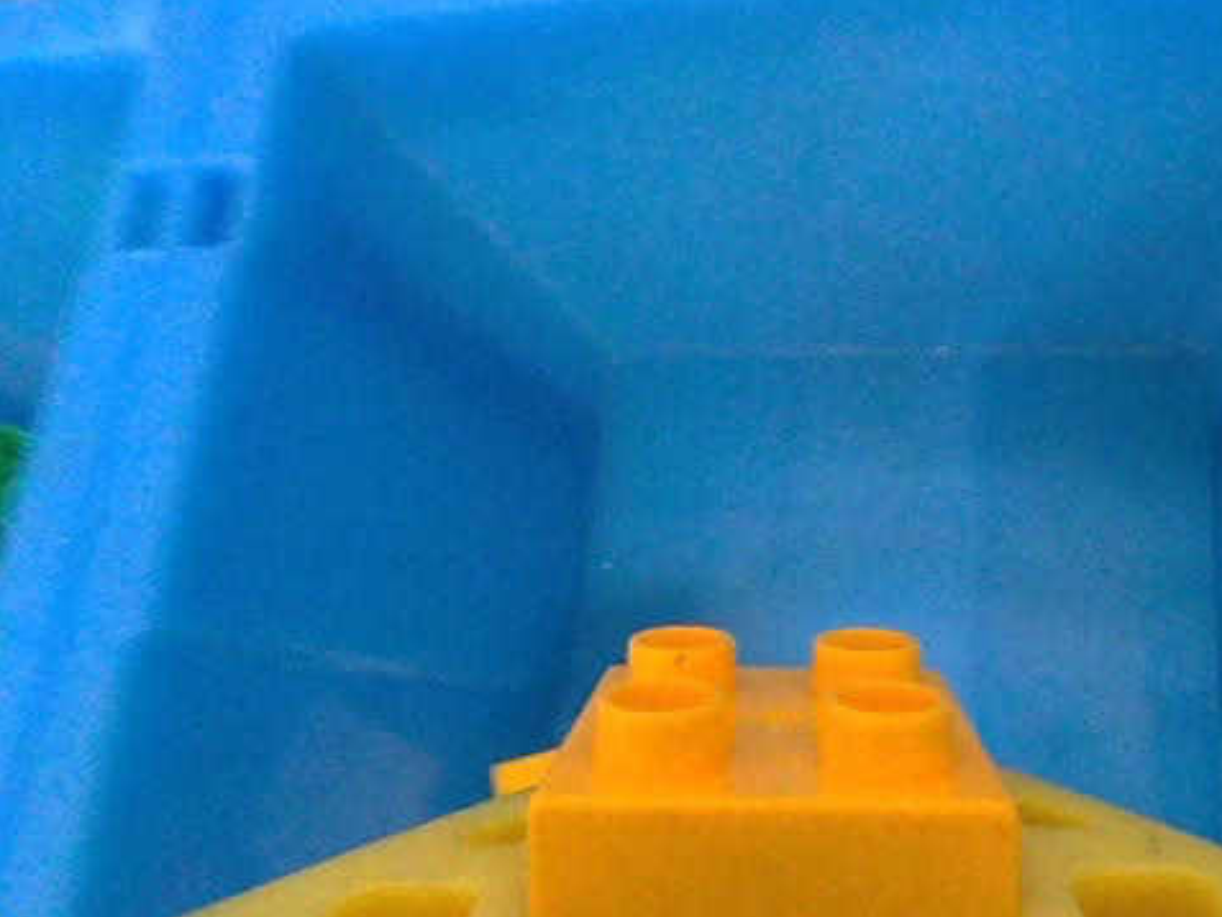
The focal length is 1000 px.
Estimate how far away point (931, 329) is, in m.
0.192
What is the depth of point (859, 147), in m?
0.136
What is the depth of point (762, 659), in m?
0.199
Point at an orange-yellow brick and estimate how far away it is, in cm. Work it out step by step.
Position in the image: (764, 905)
Opposite edges: (531, 864), (1018, 864)
Size in the image = 1018 − 531 = 487 px
Actual size ≈ 3.0 cm
Depth = focal length × actual size ÷ size in the image = 1000 × 3.0 ÷ 487 = 6.2 cm
